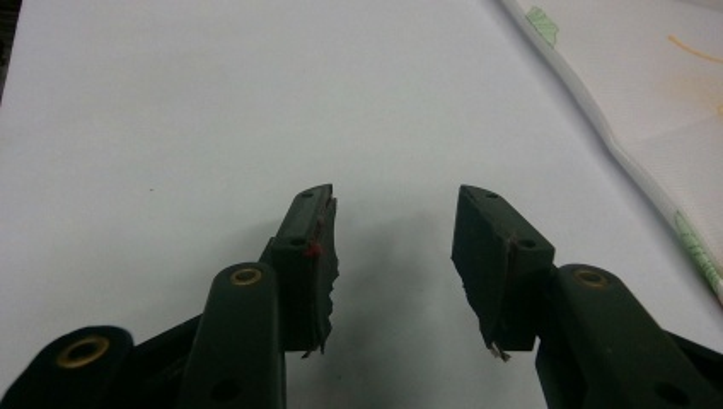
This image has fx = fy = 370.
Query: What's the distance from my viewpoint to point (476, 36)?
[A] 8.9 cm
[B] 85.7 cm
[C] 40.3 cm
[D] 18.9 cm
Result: D
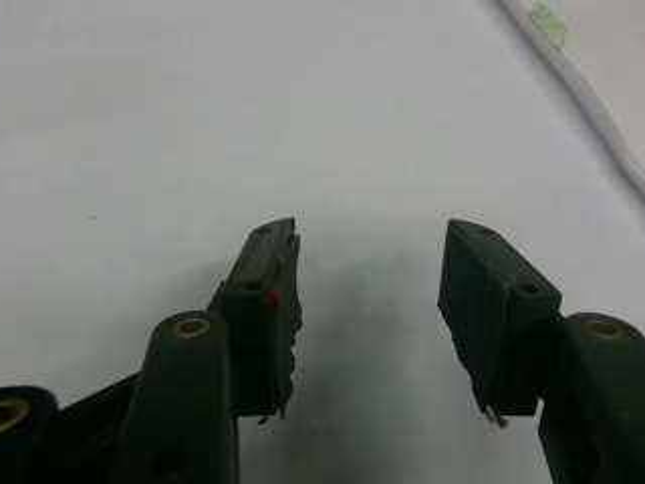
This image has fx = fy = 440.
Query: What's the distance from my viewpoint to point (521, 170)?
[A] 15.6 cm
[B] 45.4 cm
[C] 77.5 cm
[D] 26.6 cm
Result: A
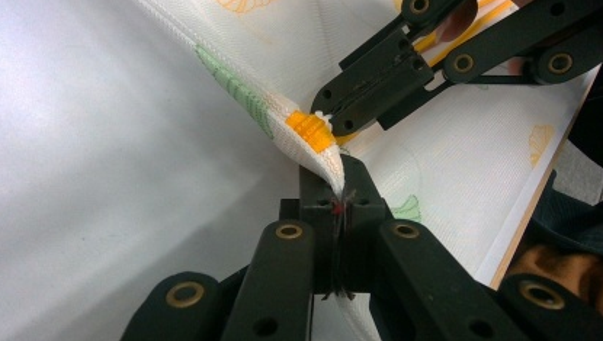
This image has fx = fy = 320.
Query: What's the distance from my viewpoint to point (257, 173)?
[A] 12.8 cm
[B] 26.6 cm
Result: A
